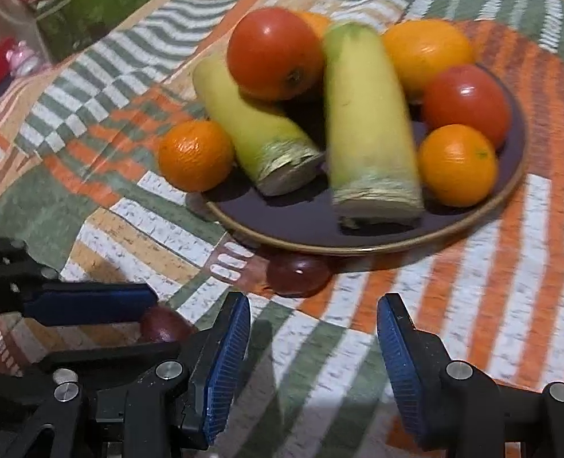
Operator: Is pixel (422, 384) set back farther from the camera than pixel (190, 85)? Reply YES or NO.
Robot: NO.
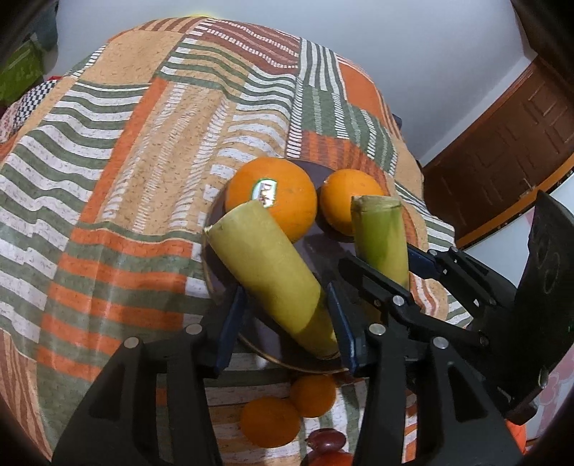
Operator: Is pixel (316, 153) set back farther from the camera than pixel (394, 134)? Reply YES or NO.
Robot: NO.
